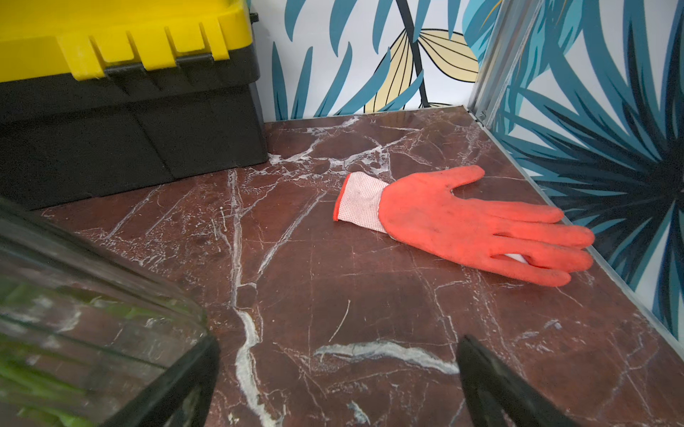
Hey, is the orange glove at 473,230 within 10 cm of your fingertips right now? Nope.
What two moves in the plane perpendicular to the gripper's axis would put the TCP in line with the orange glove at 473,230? Right 12.9 cm, then down 3.0 cm.
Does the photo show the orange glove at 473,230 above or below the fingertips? Above.
